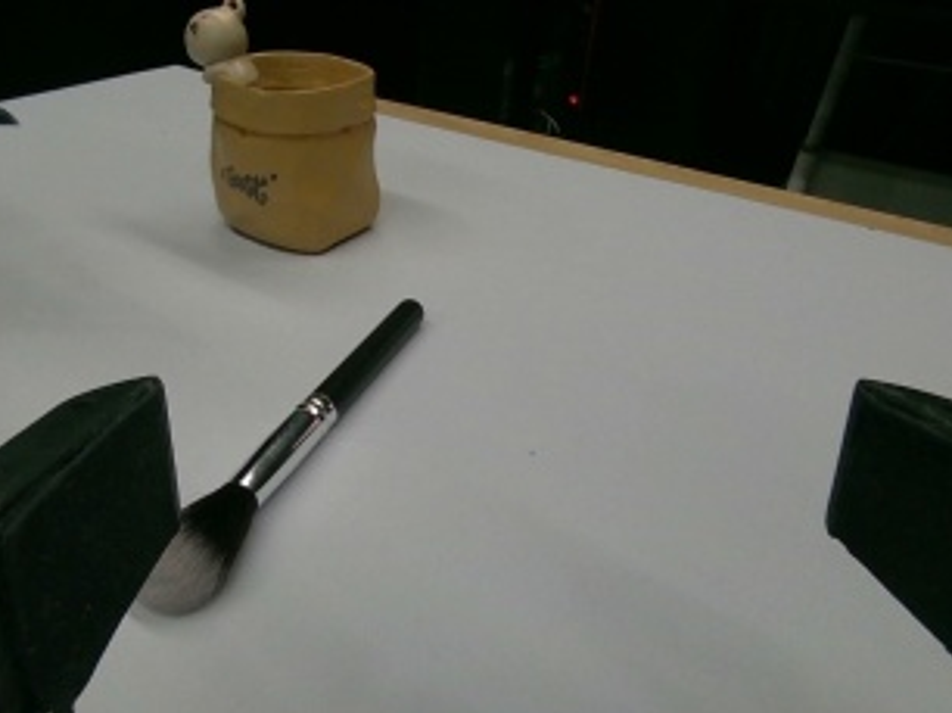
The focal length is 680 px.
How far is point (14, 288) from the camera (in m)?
0.297
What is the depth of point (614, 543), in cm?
19.1
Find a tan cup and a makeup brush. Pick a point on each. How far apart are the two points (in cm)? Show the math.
Tan cup: at (294, 119), depth ~ 29.1 cm
Makeup brush: at (188, 577), depth ~ 16.4 cm
Offset in the image plane ~ 15.9 cm
Depth offset = 29.1 - 16.4 = 12.7 cm
Straight-line distance = sqrt(offset in the image plane**2 + depth offset**2) = sqrt(15.9**2 + 12.7**2) = 20.3 cm
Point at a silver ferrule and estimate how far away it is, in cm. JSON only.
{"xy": [312, 421], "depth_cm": 21.4}
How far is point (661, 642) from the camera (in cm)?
16.6
